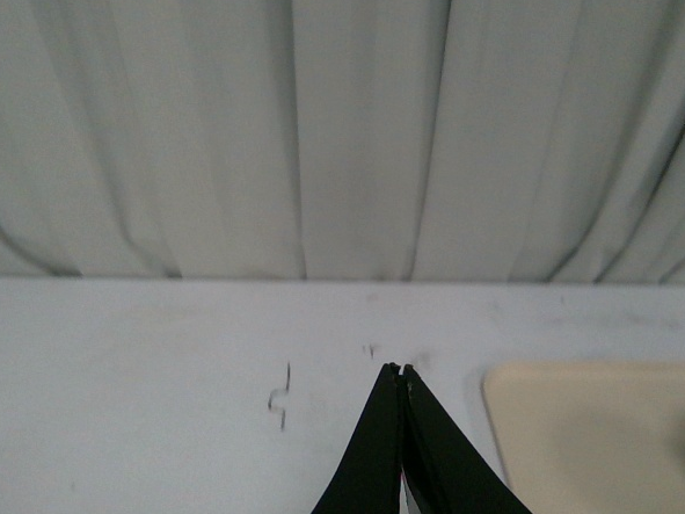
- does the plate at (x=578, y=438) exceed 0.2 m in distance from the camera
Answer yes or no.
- Yes.
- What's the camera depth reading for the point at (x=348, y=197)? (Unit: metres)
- Approximately 0.441 m.
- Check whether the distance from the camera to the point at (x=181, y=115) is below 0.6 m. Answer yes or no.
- Yes.
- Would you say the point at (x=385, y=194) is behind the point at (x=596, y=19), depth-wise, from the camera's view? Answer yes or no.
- Yes.
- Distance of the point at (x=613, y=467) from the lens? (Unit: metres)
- The depth is 0.332 m.
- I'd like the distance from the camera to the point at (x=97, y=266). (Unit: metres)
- Approximately 0.514 m.
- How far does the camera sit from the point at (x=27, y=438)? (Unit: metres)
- Depth: 0.357 m.
